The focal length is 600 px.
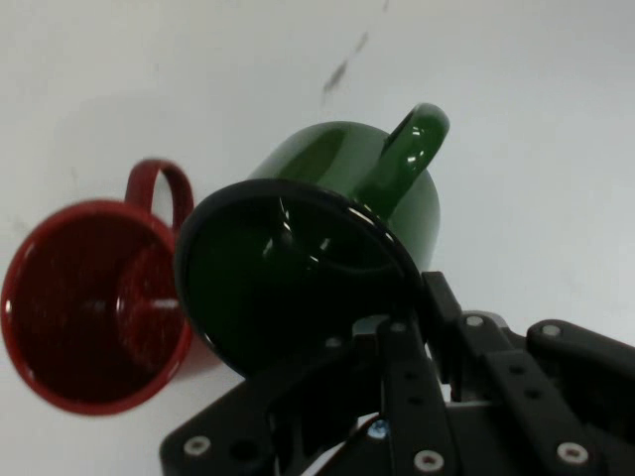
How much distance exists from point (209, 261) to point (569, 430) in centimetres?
14.7

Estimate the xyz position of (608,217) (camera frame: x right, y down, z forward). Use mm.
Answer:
(154, -10, 321)

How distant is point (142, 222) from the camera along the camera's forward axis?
26.6 centimetres

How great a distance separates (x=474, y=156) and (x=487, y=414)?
0.243 m

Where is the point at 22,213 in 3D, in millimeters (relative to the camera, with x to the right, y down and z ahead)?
(-186, -15, 382)

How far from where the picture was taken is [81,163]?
14.92 inches

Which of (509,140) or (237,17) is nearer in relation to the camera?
(509,140)

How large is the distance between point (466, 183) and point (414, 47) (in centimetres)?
8.7

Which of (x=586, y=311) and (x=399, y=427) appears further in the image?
(x=586, y=311)

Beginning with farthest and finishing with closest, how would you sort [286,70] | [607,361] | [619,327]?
[286,70] → [619,327] → [607,361]

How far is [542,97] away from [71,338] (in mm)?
283

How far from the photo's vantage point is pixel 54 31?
0.398m

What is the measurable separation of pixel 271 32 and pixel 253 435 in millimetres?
314

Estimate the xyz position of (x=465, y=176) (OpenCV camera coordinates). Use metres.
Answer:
(0.083, -0.034, 0.337)

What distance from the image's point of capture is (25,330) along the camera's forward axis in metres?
0.283

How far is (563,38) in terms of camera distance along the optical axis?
335mm

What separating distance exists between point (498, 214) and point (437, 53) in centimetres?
10.1

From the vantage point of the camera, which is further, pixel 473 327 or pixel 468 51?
pixel 468 51

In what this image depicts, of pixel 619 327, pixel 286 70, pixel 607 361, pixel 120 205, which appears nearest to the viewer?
pixel 607 361

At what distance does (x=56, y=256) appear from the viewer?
29.6 centimetres

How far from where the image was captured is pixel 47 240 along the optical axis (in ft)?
0.928

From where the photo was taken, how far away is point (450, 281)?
0.330 meters

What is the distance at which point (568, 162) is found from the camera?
1.077ft
